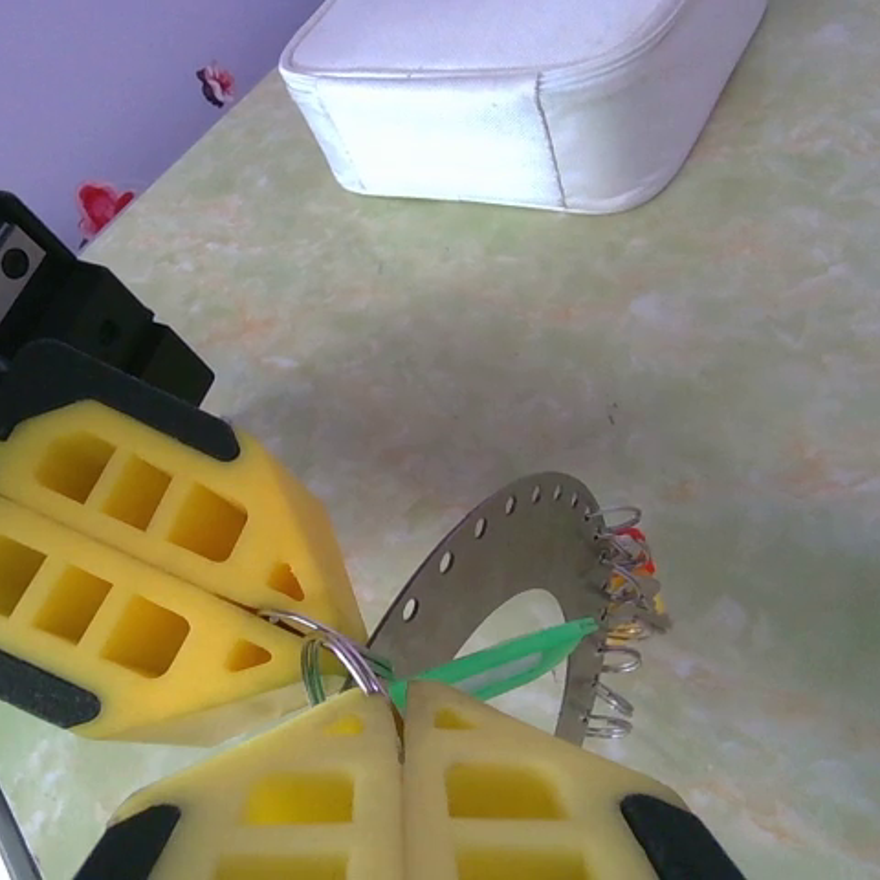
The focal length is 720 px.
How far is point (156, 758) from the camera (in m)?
0.335
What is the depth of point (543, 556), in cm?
16.3
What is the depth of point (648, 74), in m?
0.348
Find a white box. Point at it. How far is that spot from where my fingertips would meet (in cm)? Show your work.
Where the fingertips would meet: pixel (399, 721), depth ≈ 9.3 cm
White box: pixel (554, 105), depth ≈ 35.9 cm
Forward = object depth - fingertip depth = 35.9 - 9.3 = 26.6 cm
Right of the fingertips ≈ 8.3 cm
Down from the fingertips ≈ -20.7 cm
Total distance = √(forward² + right² + down²) = √(26.6² + 8.3² + (-20.7)²) = 34.7 cm
